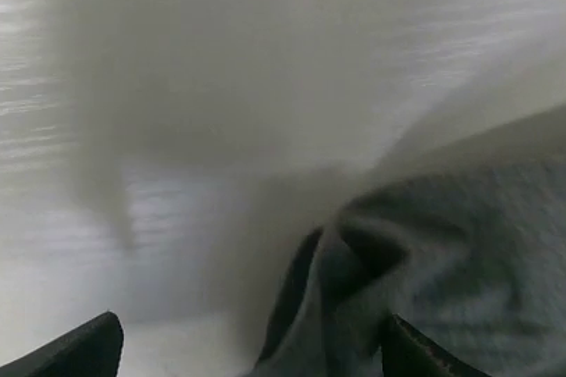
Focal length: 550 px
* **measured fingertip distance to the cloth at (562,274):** 9.3 cm
